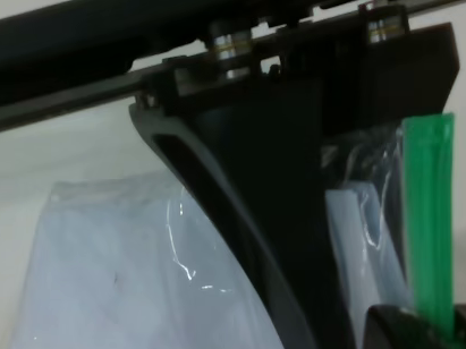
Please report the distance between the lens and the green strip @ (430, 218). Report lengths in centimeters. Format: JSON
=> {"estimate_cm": 11.4}
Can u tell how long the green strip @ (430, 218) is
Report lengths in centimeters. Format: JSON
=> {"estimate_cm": 3.4}
